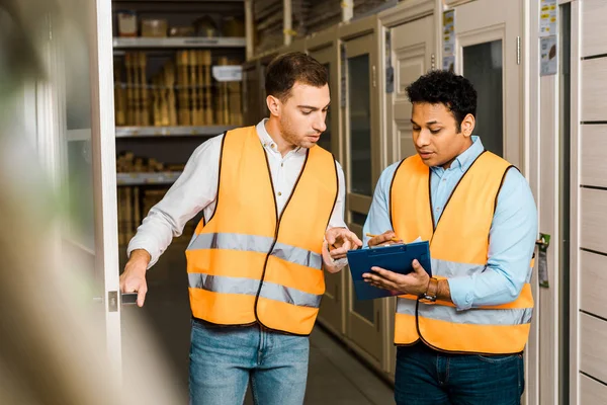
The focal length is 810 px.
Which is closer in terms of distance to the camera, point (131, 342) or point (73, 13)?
point (73, 13)

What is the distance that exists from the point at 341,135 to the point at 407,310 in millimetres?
3001

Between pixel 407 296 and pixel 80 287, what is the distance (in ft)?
3.66

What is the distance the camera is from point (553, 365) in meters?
2.91

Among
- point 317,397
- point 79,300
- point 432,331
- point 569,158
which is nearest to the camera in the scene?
point 79,300

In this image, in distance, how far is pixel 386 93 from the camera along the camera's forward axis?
14.4 ft

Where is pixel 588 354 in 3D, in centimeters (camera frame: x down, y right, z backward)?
(51, 95, -271)

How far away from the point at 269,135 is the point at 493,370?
94cm

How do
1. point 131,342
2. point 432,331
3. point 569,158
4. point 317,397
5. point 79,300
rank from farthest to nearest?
1. point 317,397
2. point 569,158
3. point 432,331
4. point 131,342
5. point 79,300

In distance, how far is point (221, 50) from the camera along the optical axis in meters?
9.57

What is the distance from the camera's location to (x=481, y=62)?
3367 millimetres

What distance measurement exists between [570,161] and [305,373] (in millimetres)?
1173

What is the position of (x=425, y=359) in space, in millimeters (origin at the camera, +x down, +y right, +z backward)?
(455, 353, -2346)

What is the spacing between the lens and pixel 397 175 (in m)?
2.48

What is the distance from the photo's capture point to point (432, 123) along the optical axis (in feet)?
7.66

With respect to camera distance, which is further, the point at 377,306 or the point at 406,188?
the point at 377,306

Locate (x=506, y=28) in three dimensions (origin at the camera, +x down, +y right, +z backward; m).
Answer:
(-0.66, 0.77, -3.07)

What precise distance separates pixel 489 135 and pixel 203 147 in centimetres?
148

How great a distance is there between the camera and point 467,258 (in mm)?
2285

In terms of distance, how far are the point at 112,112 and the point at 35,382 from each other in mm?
890

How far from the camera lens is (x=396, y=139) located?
4.29m

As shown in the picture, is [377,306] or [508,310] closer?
[508,310]

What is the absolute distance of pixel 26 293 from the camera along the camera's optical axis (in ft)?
3.38
